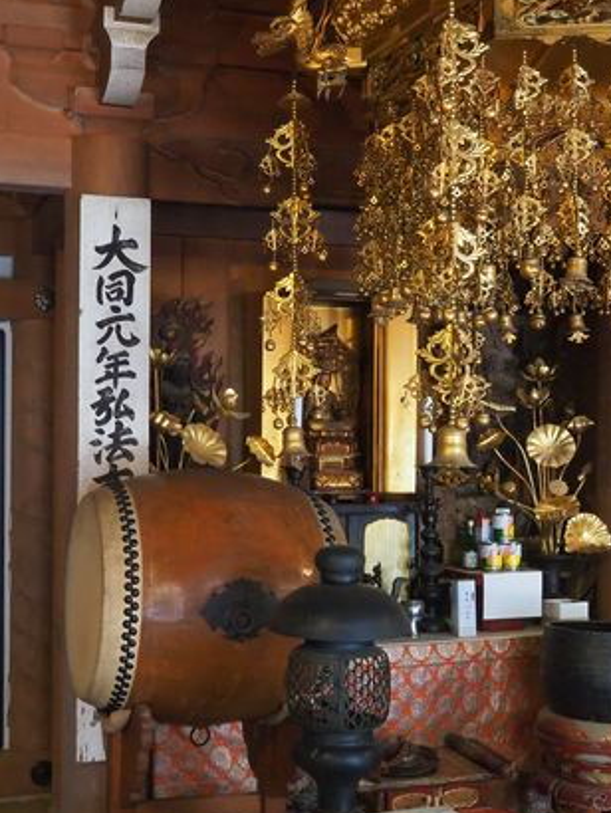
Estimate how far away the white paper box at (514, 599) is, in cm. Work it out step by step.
Opposite edges: (480, 596), (543, 596)
Real size ≈ 26.5 cm
Size in pixels = 543 - 480 = 63 px
Focal length ≈ 1070 px
Distance = focal length * real size / size in pixels = 1070 * 26.5 / 63 = 450.1 cm
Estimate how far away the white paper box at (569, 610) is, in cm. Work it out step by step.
Opposite edges: (543, 610), (589, 610)
Real size ≈ 19.5 cm
Size in pixels = 589 - 543 = 46 px
Distance = focal length * real size / size in pixels = 1070 * 19.5 / 46 = 453.6 cm
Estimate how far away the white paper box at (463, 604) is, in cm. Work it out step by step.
Opposite edges: (463, 578), (463, 638)
Real size ≈ 24.5 cm
Size in pixels = 638 - 578 = 60 px
Distance = focal length * real size / size in pixels = 1070 * 24.5 / 60 = 436.9 cm
